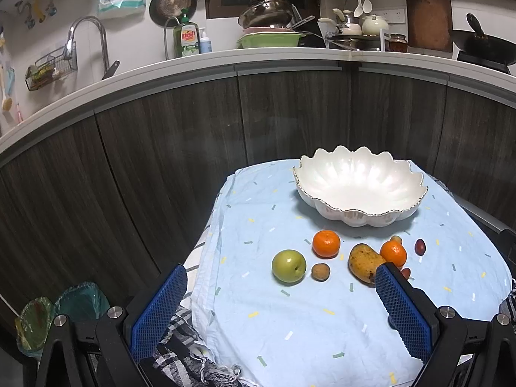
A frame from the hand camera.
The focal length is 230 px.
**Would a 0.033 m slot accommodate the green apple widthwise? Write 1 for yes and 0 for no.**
0

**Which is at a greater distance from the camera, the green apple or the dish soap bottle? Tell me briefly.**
I'd go with the dish soap bottle.

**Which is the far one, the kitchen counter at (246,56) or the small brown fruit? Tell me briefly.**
The kitchen counter is further away.

